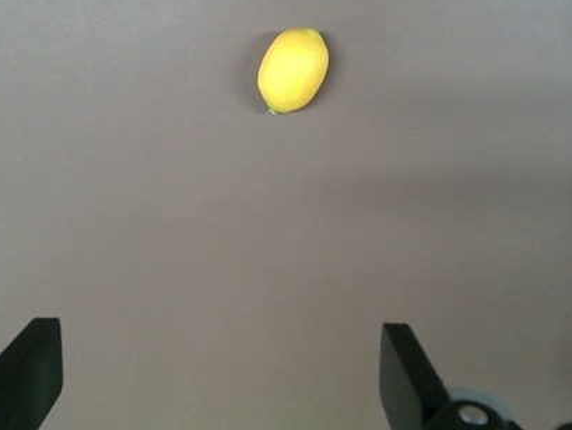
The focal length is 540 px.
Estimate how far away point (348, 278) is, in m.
0.62
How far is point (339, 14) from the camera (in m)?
0.56
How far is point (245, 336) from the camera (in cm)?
64.1
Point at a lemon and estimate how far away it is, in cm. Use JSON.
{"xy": [297, 58], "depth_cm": 51.8}
